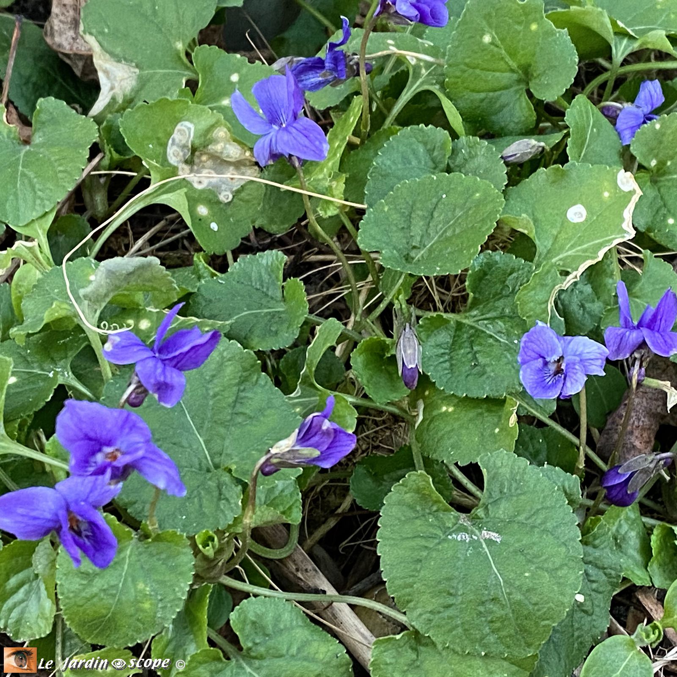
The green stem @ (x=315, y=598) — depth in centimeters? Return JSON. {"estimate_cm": 25.6}
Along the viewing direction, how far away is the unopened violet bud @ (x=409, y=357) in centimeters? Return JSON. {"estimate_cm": 26.4}
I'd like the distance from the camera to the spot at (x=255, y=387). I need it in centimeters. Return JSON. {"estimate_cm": 25.6}
